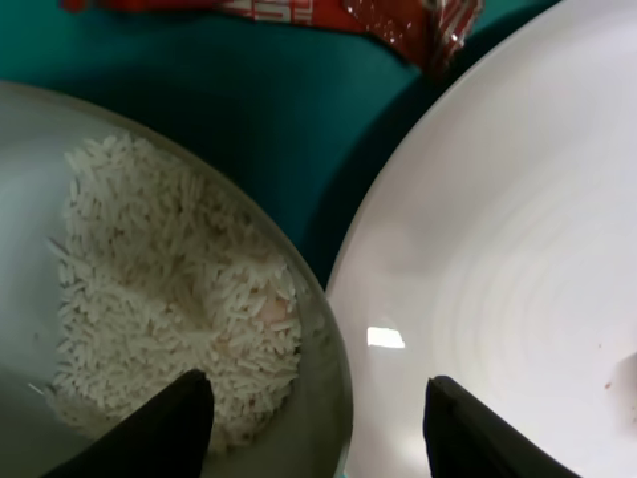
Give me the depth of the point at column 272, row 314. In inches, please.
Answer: 4.3 inches
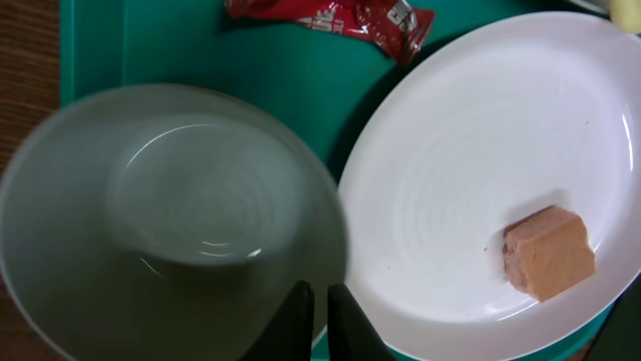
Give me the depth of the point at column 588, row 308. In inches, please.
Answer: 7.5 inches
